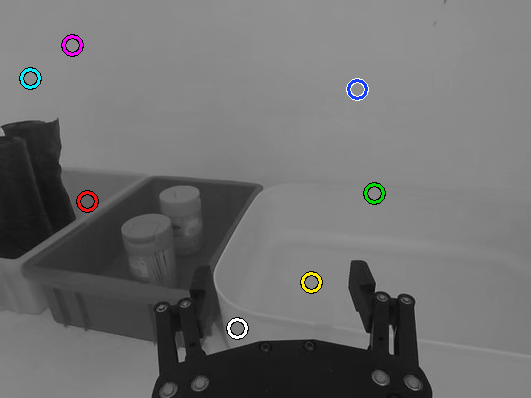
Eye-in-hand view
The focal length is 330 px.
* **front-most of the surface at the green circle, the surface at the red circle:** the surface at the green circle
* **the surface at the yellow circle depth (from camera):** 38.3 cm
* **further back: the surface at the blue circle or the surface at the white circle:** the surface at the blue circle
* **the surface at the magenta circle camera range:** 52.4 cm
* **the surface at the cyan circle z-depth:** 56.3 cm
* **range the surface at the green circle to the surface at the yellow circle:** 14.9 cm
